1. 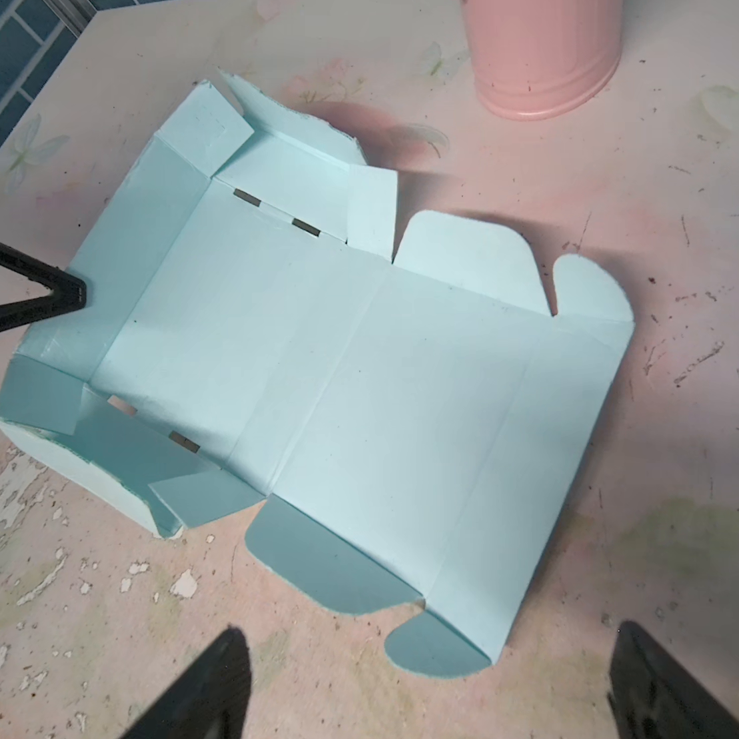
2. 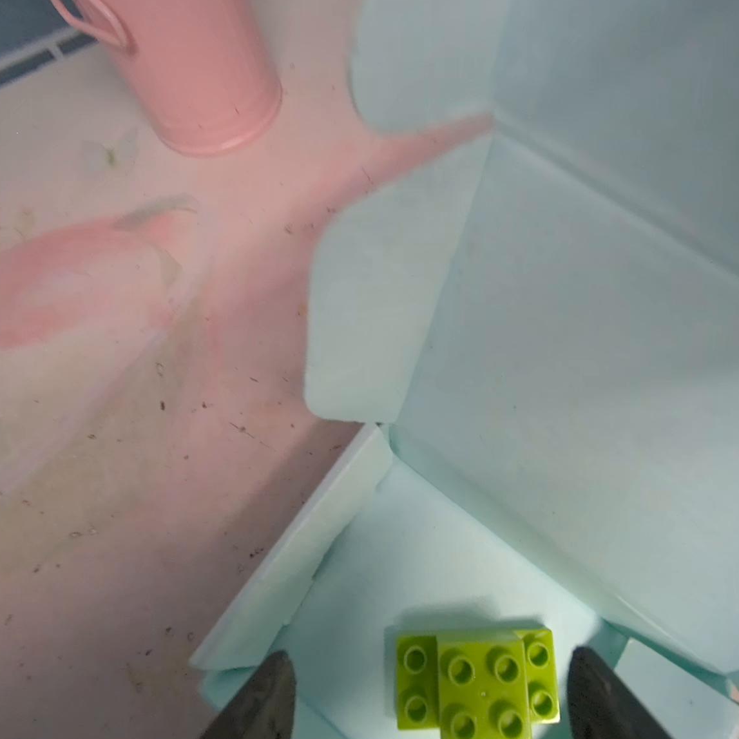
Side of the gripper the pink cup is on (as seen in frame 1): right
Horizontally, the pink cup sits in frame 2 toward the left.
